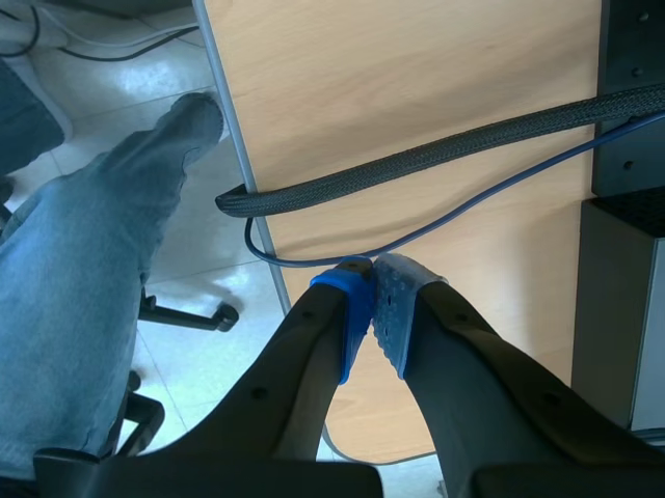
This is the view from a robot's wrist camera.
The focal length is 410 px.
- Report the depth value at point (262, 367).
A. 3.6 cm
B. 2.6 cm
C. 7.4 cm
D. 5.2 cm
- C
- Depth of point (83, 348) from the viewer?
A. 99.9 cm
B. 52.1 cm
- B
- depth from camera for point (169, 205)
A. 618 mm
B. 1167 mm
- A
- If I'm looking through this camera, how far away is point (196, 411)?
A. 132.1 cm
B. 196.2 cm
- A
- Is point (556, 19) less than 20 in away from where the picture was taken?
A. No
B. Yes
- B
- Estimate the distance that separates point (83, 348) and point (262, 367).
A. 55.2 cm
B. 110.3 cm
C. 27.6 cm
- A
